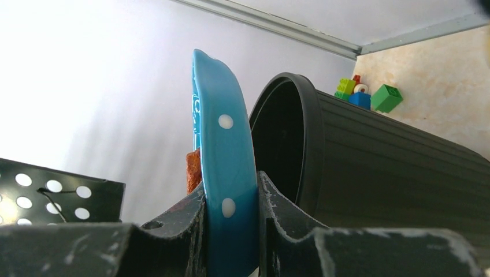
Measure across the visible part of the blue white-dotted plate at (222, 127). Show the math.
True size ≈ 2.4 cm
Edges: (202, 165), (253, 159)
Size in the image = √((253 - 202)² + (165 - 159)²) = 51 px
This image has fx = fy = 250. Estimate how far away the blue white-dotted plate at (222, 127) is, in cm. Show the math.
Distance from the camera = focal length · true size / size in the image = 250 · 2.4 / 51 = 11.8 cm
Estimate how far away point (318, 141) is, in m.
0.192
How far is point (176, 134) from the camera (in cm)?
61.1
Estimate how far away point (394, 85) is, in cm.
47.3
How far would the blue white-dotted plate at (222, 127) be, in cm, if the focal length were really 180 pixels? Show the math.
Distance from the camera = focal length · true size / size in the image = 180 · 2.4 / 51 = 8.5 cm
